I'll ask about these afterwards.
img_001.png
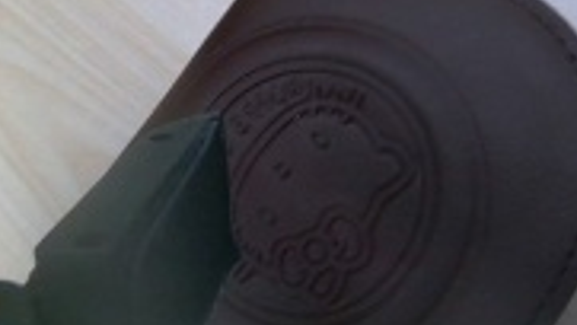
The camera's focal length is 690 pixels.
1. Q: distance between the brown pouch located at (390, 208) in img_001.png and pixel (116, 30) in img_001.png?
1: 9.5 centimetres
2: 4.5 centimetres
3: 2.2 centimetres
1
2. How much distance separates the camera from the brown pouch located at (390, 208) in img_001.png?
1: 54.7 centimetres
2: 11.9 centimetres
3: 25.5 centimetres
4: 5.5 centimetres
2
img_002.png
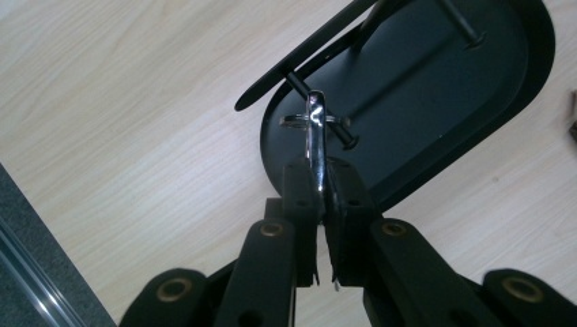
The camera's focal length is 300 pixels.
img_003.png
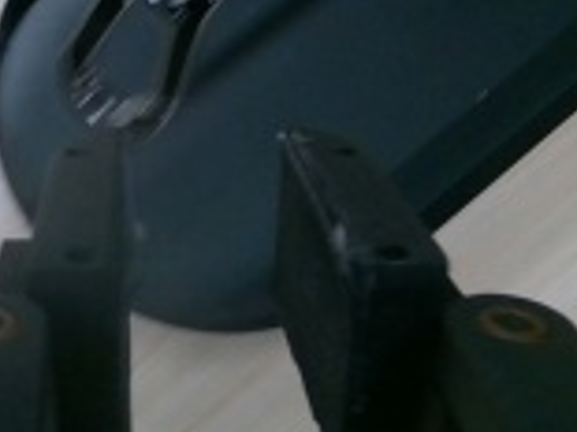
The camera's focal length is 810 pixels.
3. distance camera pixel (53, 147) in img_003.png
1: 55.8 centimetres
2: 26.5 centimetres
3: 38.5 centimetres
2
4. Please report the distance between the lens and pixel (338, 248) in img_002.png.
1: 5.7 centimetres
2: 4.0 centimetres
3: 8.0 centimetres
3
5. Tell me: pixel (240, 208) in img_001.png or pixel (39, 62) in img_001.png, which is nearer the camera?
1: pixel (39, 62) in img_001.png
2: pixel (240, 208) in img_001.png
2
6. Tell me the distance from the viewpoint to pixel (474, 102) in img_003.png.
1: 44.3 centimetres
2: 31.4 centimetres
2
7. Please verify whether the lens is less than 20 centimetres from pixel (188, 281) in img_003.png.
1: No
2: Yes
1
